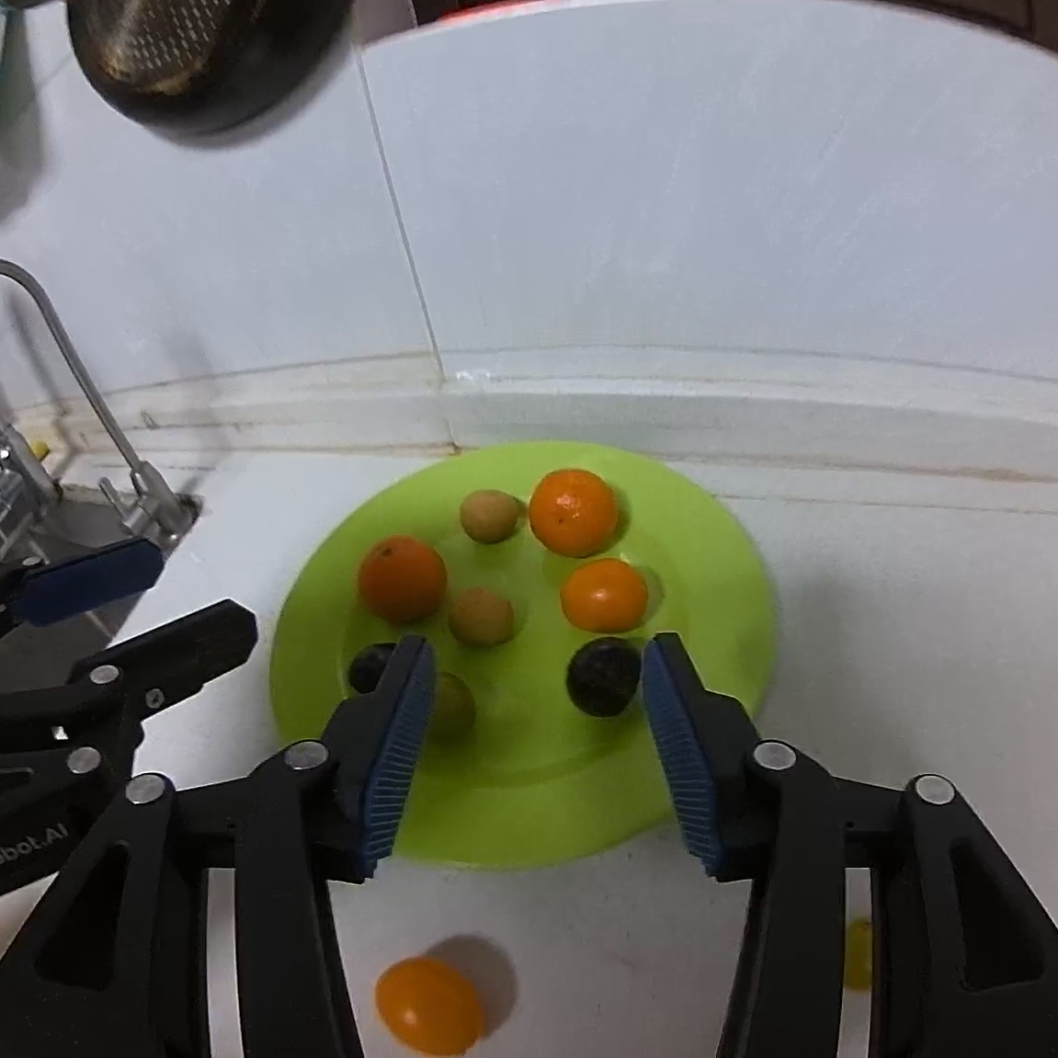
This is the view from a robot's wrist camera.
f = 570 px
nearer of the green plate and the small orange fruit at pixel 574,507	The green plate.
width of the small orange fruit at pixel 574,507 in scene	1.6 in.
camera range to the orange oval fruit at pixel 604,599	8.8 in.
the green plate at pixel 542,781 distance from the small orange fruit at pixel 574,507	4.6 in.
